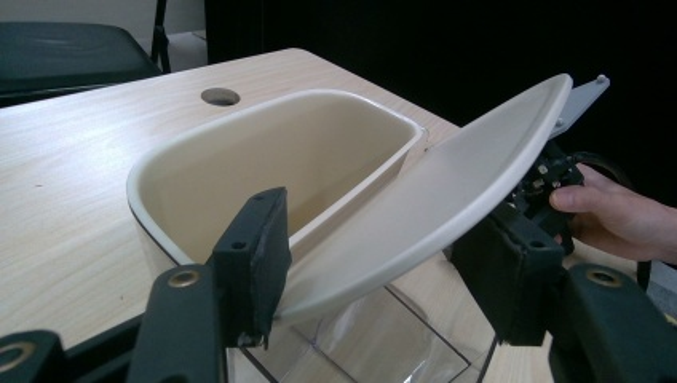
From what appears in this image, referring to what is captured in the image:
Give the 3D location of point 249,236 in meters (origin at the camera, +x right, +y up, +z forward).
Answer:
(-0.019, -0.010, 0.076)

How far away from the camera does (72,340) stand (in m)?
0.208

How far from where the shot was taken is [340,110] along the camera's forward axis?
8.85 inches

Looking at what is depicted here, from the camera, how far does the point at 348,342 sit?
9.61 inches

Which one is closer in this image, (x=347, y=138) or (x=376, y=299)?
(x=347, y=138)

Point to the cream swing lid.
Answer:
(447, 198)

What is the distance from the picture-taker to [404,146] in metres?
0.192

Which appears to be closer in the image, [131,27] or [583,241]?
[583,241]

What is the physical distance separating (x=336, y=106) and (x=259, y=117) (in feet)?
0.184

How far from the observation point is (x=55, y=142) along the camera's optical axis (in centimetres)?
32.9

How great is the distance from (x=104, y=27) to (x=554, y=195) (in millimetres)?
1332

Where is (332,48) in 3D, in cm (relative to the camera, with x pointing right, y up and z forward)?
(-1.6, 40.0, 96.6)

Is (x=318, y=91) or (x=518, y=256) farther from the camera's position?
(x=318, y=91)

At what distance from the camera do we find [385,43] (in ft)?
2.842

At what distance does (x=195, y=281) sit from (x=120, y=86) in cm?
45.9

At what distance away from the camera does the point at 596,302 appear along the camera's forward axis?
0.195ft

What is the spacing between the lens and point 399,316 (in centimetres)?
26.8

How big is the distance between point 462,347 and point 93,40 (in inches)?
48.63
